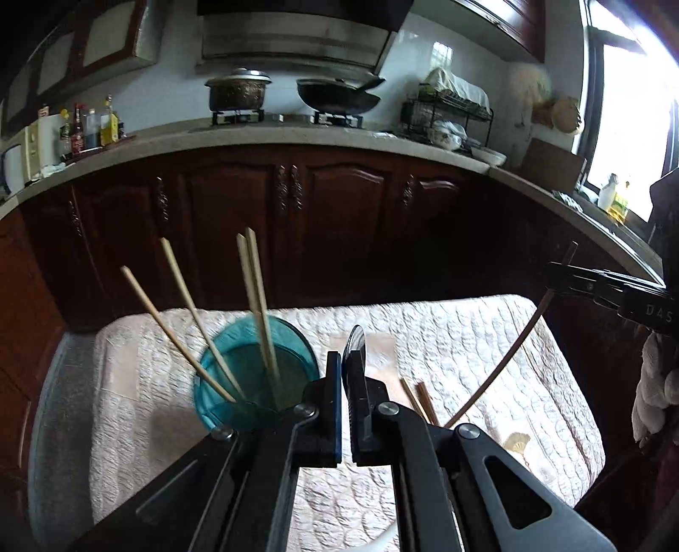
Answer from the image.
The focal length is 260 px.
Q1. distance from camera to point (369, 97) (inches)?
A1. It's 29.7 in away.

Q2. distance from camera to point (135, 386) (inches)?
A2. It's 10.3 in away.

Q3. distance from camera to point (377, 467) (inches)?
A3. It's 10.3 in away.

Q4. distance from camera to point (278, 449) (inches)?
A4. It's 2.5 in away.

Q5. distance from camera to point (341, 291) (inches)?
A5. It's 43.2 in away.

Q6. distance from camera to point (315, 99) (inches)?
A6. It's 30.4 in away.

